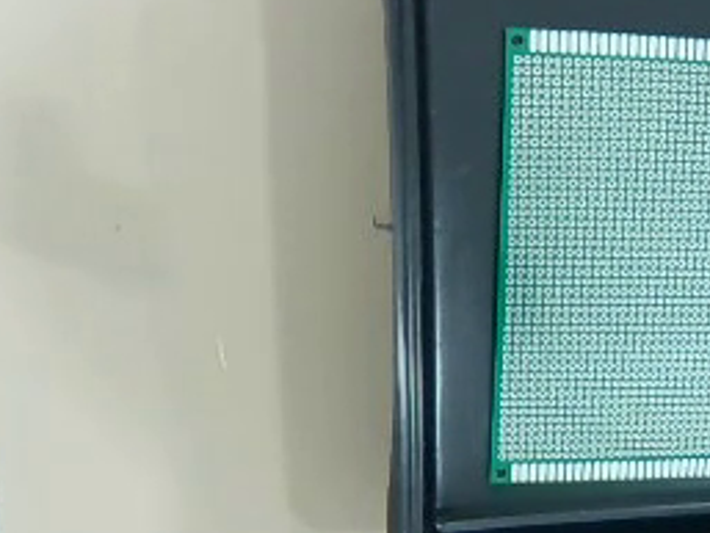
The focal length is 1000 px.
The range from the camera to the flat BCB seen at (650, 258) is 250 millimetres.
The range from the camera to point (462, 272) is 249 millimetres.
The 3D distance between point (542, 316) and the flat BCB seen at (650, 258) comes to 32 millimetres.
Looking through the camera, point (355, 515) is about 266 millimetres away.
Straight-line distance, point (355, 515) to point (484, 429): 43 millimetres.
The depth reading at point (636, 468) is 263 millimetres.
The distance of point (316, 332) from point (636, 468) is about 96 millimetres.
